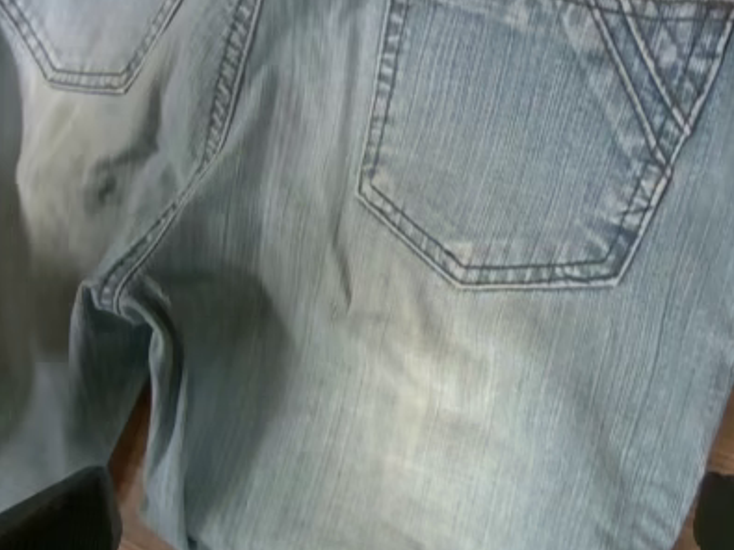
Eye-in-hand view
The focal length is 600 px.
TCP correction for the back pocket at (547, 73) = Right 49 millimeters and up 46 millimeters.
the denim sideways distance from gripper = Left 31 millimeters.
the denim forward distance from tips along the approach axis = 190 millimeters.
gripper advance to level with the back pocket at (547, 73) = 177 millimeters.
